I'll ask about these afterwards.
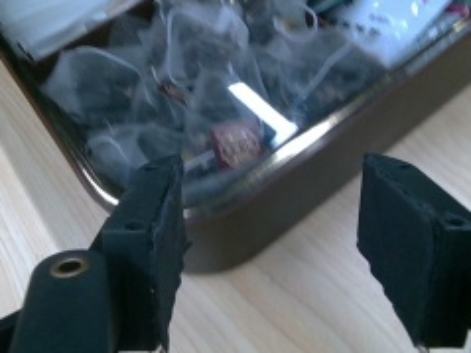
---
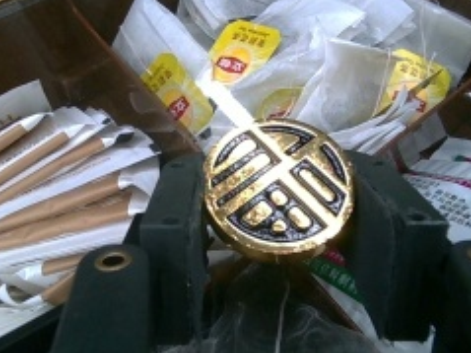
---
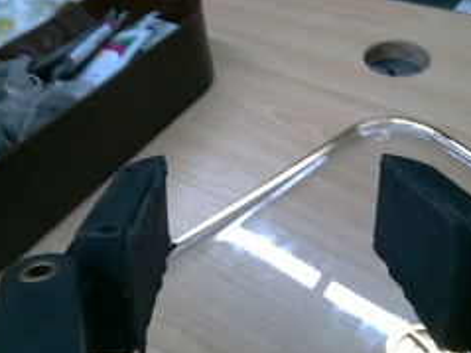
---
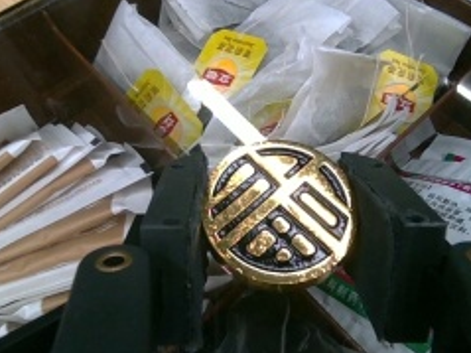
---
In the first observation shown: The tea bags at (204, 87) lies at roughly 178 mm from the camera.
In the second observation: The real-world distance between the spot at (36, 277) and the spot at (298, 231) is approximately 70 mm.
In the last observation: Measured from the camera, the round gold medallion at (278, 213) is 89 mm away.
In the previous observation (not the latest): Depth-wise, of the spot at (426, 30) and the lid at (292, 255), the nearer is the lid at (292, 255).
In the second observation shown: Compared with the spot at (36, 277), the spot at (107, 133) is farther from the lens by 46 mm.
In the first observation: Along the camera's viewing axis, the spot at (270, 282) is 195 mm out.
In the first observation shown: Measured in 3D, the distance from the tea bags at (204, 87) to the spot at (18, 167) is 127 mm.
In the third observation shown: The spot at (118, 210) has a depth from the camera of 77 mm.
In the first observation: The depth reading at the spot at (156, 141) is 180 mm.
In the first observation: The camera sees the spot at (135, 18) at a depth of 213 mm.
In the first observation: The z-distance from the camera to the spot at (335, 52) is 179 mm.
